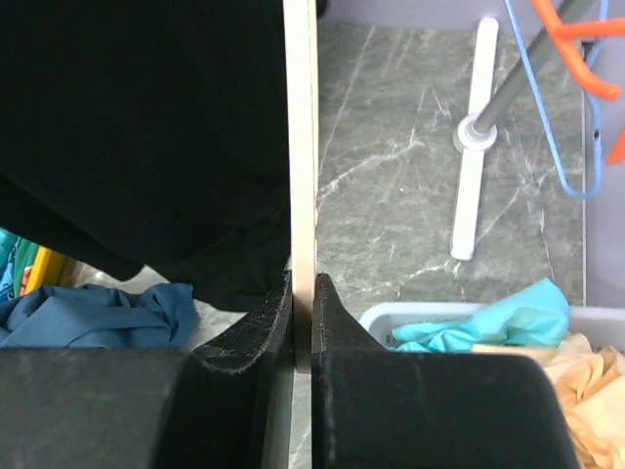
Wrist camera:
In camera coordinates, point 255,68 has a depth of 419 mm.
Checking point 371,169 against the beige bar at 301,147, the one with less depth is the beige bar at 301,147.
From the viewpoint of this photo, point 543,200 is 562 mm away.
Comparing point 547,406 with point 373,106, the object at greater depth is point 373,106.
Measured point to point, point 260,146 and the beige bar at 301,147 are 411 mm apart.
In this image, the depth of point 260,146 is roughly 500 mm.
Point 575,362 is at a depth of 369 mm.
